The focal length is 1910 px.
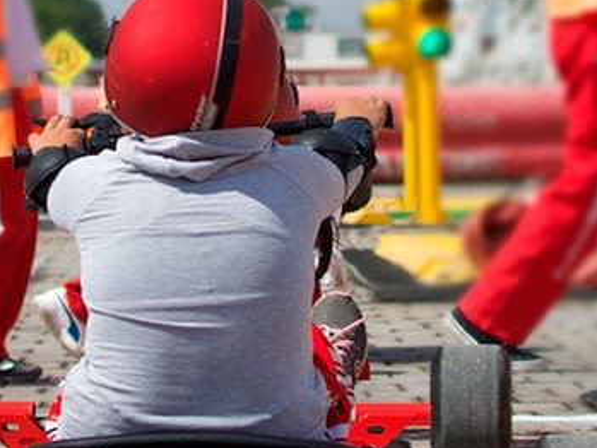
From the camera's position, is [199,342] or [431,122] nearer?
[199,342]

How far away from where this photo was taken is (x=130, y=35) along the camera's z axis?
314 cm

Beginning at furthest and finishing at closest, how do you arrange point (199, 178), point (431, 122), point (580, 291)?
1. point (431, 122)
2. point (580, 291)
3. point (199, 178)

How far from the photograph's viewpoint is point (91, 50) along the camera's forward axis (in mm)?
3566

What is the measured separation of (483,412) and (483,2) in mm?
27038

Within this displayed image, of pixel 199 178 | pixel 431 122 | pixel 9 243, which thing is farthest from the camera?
pixel 431 122

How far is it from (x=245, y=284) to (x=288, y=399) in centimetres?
21

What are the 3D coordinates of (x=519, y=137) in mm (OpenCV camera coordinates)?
(2648, -1038, 23200)

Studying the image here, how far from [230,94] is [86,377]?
1.86 ft

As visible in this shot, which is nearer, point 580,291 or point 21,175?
point 21,175

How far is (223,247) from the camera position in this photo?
318cm

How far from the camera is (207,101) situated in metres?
3.10

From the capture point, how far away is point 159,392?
3.20 meters

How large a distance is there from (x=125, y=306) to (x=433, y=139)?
9.70m

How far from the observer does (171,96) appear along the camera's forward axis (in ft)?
10.1

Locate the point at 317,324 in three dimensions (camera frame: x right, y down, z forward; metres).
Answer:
(0.04, 0.19, 3.63)

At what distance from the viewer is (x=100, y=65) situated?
3479mm

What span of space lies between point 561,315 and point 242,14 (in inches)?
238

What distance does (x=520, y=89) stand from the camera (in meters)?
23.6

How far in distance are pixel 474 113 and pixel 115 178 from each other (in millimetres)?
20379

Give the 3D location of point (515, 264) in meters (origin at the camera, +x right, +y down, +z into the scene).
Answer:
(0.67, 0.12, 5.91)

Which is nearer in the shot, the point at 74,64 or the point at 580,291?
the point at 74,64

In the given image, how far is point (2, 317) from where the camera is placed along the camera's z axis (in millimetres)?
3940
